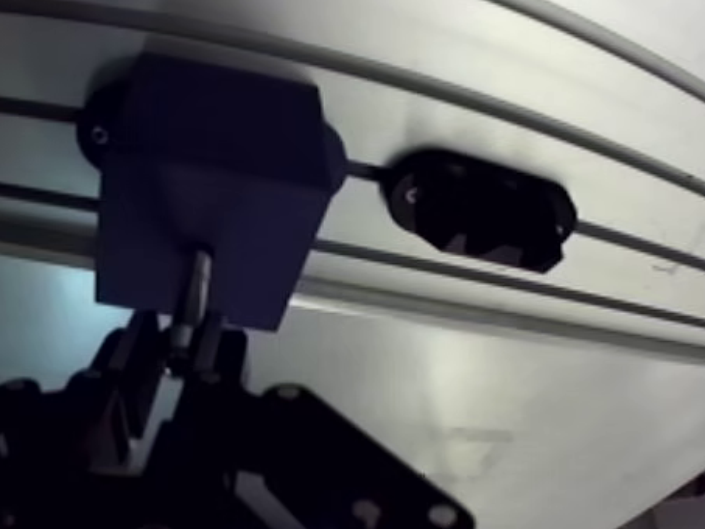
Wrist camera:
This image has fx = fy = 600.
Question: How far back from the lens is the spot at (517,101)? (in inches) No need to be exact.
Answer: approximately 10 inches

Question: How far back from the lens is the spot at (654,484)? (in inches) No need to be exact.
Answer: approximately 23 inches

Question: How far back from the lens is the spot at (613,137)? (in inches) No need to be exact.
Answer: approximately 11 inches

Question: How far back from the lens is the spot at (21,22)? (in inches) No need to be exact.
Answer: approximately 8 inches

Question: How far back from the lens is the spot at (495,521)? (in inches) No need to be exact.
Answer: approximately 24 inches

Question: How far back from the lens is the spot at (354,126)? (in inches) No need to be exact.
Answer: approximately 10 inches

